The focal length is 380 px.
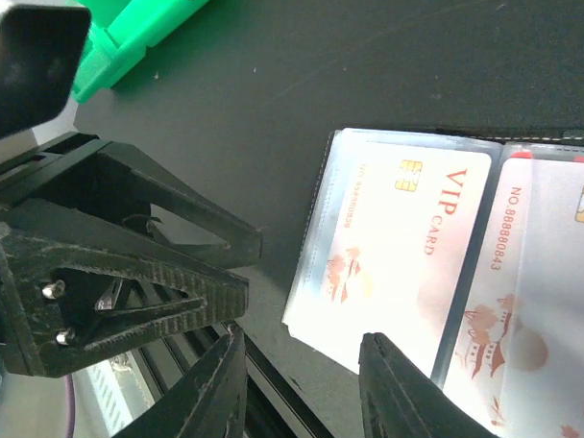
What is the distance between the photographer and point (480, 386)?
11.6 centimetres

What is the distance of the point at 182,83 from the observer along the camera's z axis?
0.313 metres

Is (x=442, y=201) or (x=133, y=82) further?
(x=133, y=82)

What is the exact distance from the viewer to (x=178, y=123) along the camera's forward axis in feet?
1.005

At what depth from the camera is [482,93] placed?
0.452 feet

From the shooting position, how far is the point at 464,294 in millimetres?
123

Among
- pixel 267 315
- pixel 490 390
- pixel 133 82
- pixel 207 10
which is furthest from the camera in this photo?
pixel 133 82

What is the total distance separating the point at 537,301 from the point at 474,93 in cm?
7.8

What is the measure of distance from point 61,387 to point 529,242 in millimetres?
462

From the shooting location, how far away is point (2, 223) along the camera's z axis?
106mm

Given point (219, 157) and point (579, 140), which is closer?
point (579, 140)

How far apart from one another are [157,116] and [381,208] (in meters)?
0.263

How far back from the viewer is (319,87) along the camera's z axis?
0.198 m

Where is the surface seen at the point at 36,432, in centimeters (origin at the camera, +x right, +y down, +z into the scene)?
(-29.9, 25.1, 43.4)

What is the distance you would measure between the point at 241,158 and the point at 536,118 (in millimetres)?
160

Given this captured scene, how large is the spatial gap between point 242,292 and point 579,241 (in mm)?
104

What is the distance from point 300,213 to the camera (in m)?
0.193

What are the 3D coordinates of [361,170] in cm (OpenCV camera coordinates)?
(2.9, -2.0, 15.5)

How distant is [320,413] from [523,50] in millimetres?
164

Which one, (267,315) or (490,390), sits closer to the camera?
(490,390)

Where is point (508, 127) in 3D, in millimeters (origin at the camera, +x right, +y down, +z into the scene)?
(75, -32, 130)

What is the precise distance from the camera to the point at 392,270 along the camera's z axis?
0.139 metres

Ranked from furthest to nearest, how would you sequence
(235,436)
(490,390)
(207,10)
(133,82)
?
(133,82)
(207,10)
(490,390)
(235,436)
